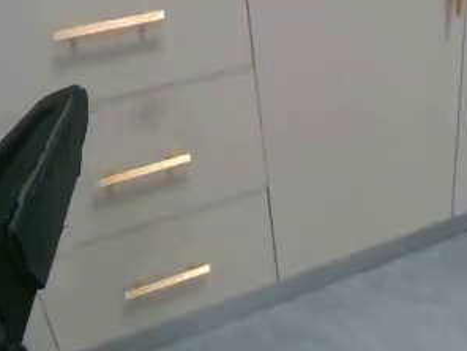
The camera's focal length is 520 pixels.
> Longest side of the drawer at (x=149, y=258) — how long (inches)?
My estimate is 16.2 in.
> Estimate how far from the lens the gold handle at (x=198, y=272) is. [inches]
About 36.8 in.
